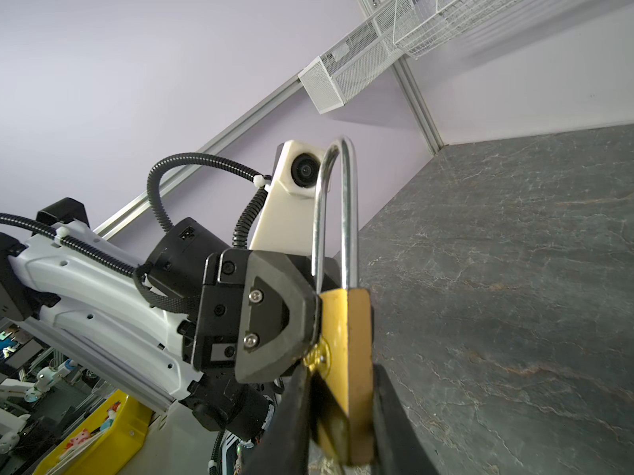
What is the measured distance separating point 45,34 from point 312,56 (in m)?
0.522

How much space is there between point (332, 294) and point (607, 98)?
0.660m

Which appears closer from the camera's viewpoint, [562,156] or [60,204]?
[60,204]

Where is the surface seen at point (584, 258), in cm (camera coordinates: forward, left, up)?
(30.6, -33.2, -2.4)

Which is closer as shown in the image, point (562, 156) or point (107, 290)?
point (107, 290)

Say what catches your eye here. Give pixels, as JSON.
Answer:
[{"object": "long polished steel shackle", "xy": [348, 214]}]

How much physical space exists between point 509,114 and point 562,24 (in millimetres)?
182

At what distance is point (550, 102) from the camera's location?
502 mm

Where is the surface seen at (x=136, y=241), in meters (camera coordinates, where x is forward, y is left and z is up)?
(0.632, 0.401, -0.008)

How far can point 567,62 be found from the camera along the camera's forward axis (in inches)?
17.48

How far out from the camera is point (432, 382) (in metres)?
0.328

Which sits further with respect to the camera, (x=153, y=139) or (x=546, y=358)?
(x=153, y=139)

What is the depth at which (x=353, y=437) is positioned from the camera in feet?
0.226

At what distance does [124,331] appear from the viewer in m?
0.316

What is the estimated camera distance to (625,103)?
0.410m

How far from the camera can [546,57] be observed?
465mm

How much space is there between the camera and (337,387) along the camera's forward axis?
0.077 m

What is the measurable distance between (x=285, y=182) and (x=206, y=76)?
58.4 centimetres
